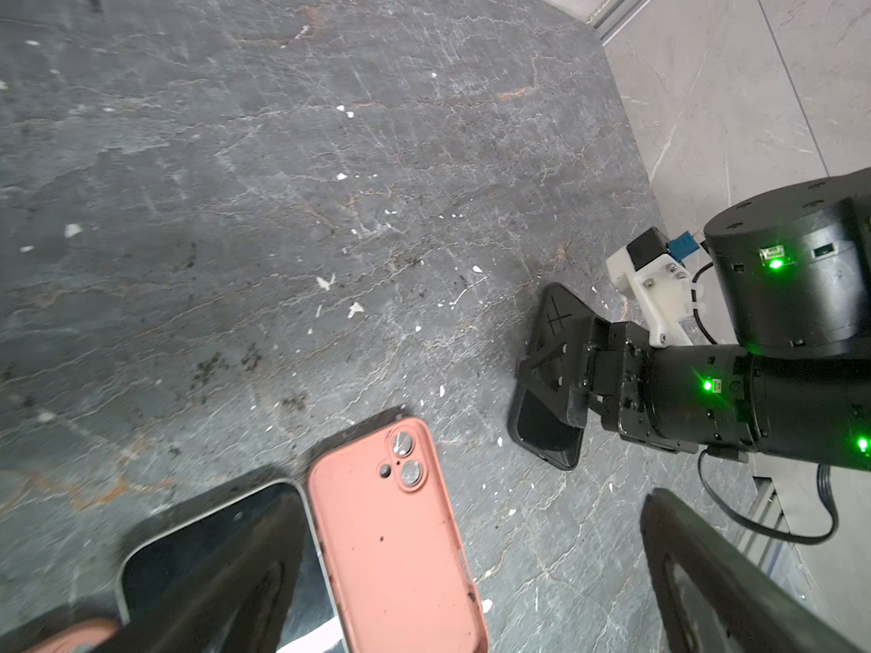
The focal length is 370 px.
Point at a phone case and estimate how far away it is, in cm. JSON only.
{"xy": [387, 531], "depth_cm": 21.6}
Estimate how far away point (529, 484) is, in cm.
28.8
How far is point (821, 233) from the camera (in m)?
0.142
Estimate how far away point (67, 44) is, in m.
0.185
